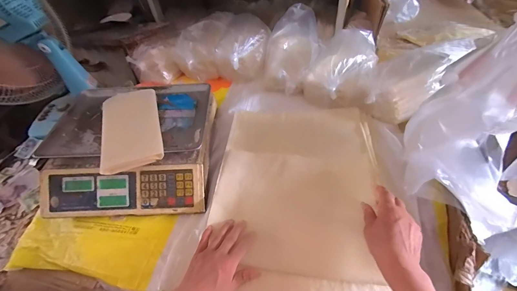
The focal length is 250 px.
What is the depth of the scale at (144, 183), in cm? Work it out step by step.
Endpoints: (34, 152), (209, 152)
Actual size ≈ 40.0 cm
Apparent size = 209 - 34 = 175 px
Depth = focal length × actual size / apparent size = 250 × 40.0 / 175 = 57.1 cm
